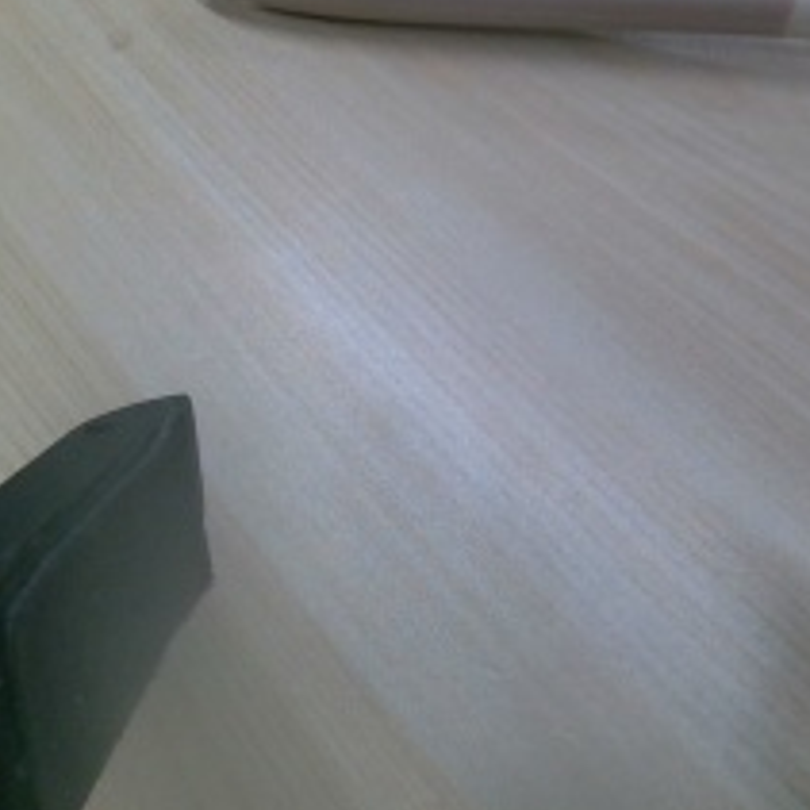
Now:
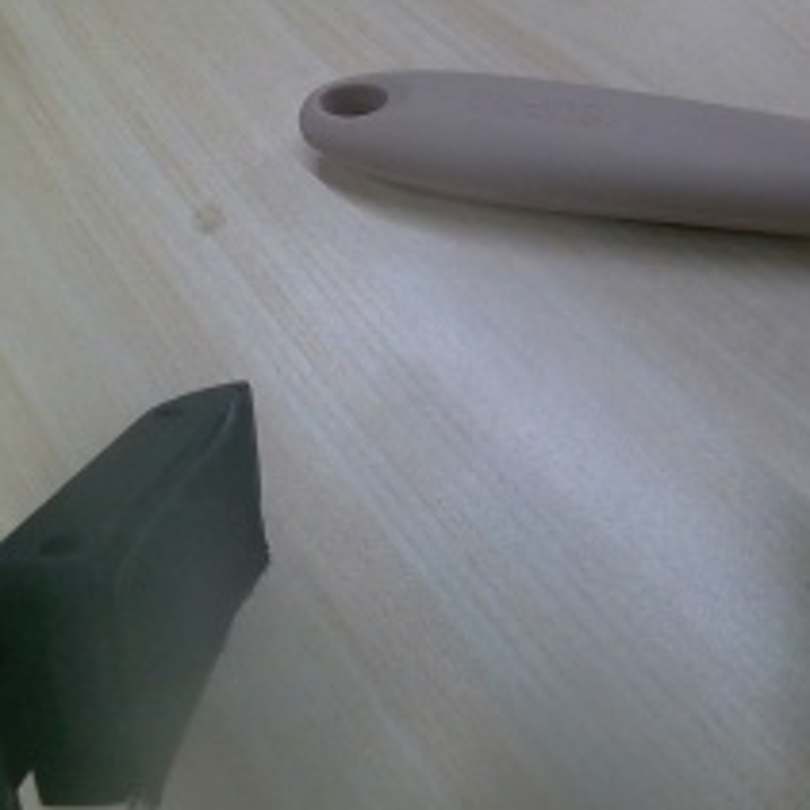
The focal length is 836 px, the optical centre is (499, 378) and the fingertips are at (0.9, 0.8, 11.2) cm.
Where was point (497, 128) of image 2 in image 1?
out of view
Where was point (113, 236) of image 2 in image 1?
[41, 55]
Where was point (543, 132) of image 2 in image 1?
out of view
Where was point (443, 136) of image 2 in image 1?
out of view
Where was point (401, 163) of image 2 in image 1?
out of view
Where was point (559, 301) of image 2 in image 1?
[398, 89]
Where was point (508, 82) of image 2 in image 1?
out of view
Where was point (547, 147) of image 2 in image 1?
out of view
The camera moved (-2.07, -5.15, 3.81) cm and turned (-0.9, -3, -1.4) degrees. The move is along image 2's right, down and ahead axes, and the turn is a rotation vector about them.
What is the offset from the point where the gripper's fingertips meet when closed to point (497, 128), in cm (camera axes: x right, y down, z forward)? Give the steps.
Same point in image 1: out of view, so can't triangulate
Depth ≈ 13.7 cm
Right of the camera = (x - centre x) × depth / focal length = (497 - 499) × 13.7 / 836 = 0.0 cm
Down from the camera = (y - centre y) × depth / focal length = (128 - 378) × 13.7 / 836 = -4.1 cm
From the fingertips = (right, down, depth) - fingertips = (0.0, -4.1, 13.7) - (0.9, 0.8, 11.2) = (-0.9, -4.9, 2.5) cm
Between the fingers? no
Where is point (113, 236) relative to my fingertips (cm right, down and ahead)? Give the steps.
Same point in image 1: (41, 55)
Lens distortion: small
With the camera's turn undone = (41, 55) rotated by (0.9, 3, 1.4) degrees = (102, 38)
Shift in y = 38 - 236 = -198 px
Pixels from centre = 38 - 378 = -340 px
Depth = (focal length × move down - pixels from centre × move ahead) / shift = (836 × (-5.15) - (-340) × 3.81) / (-198) = (-4305.4 - (-1295.4)) / (-198) = -3010 / (-198) = 15.2 cm
Right of the camera = (x - centre x) × depth / focal length = (113 - 499) × 15.2 / 836 = -7.0 cm
Down from the camera = (y - centre y) × depth / focal length = (236 - 378) × 15.2 / 836 = -2.6 cm
From the fingertips = (right, down, depth) - fingertips = (-7.0, -2.6, 15.2) - (0.9, 0.8, 11.2) = (-7.9, -3.4, 4.0) cm
Between the fingers? no
